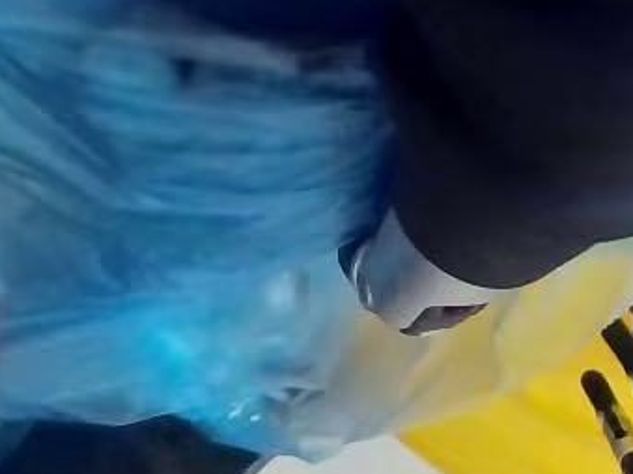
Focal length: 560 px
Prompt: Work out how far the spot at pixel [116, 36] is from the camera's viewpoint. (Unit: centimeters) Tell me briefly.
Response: The spot at pixel [116, 36] appears at a camera distance of 9.1 centimeters.

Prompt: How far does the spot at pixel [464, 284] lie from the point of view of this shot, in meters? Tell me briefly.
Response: In camera coordinates, the spot at pixel [464, 284] has a depth of 0.086 meters.

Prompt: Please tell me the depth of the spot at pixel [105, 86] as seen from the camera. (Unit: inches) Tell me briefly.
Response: The depth of the spot at pixel [105, 86] is 3.8 inches.

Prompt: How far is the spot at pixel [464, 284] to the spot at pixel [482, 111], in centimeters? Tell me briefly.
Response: Going straight from the spot at pixel [464, 284] to the spot at pixel [482, 111] covers 3.2 centimeters.

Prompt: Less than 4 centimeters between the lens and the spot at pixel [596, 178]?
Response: nope

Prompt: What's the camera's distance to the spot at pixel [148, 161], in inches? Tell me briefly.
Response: Along the camera's viewing axis, the spot at pixel [148, 161] is 3.9 inches out.

